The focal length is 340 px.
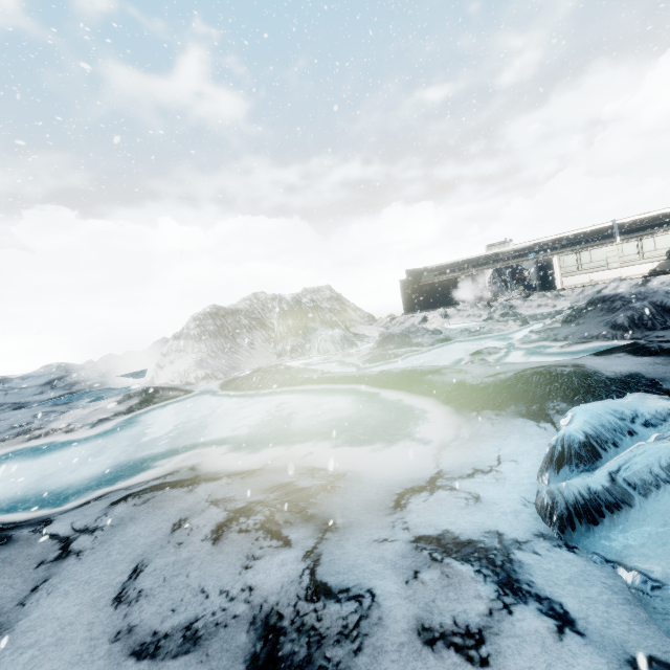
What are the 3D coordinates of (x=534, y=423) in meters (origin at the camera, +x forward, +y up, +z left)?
(6.34, -1.67, -3.77)

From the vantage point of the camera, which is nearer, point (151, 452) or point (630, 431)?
point (630, 431)

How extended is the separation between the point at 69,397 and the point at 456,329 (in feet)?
104

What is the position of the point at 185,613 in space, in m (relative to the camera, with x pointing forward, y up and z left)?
(3.32, -2.77, 1.48)

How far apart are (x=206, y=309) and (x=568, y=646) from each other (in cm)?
2749

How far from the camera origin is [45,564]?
15.9 feet

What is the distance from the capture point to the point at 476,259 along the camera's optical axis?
3328cm

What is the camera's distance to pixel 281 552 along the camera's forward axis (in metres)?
3.82

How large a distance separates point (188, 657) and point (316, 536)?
160 cm

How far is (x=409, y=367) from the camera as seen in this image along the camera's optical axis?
39.9 feet

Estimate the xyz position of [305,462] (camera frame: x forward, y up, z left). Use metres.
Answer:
(6.93, -2.63, 0.62)

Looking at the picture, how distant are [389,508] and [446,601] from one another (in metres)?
1.73

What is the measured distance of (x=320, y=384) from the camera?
45.6ft

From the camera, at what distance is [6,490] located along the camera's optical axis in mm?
9516

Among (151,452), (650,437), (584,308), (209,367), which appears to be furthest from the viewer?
(209,367)

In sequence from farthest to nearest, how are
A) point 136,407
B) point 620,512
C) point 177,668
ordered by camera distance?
point 136,407 > point 620,512 > point 177,668

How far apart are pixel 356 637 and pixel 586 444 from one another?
3.74m

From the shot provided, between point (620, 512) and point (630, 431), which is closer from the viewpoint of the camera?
point (620, 512)

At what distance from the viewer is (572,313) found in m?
15.1

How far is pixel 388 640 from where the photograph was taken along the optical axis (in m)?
2.62

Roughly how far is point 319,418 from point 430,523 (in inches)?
265

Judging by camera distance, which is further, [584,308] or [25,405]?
[25,405]

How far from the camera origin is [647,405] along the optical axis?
4.77 meters
